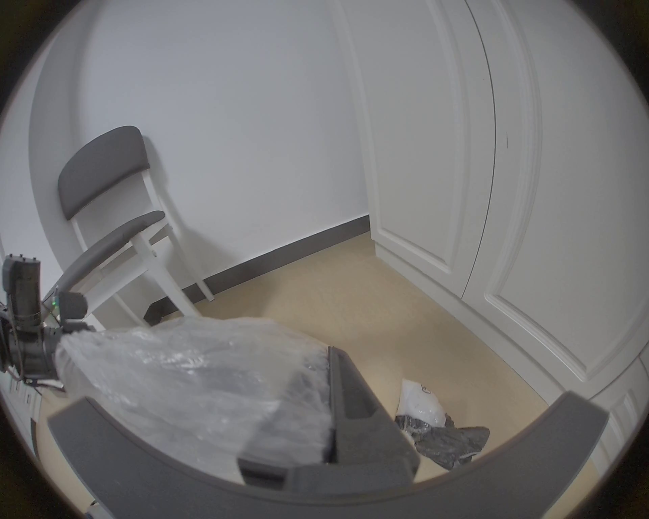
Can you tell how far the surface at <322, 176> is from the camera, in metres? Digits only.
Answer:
0.70
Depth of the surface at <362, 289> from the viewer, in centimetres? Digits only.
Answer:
59
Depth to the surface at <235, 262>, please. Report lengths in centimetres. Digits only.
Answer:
72
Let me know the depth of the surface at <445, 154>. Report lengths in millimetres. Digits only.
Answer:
261
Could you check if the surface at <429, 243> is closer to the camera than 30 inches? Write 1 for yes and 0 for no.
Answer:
1
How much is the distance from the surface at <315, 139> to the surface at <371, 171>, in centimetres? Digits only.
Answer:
30
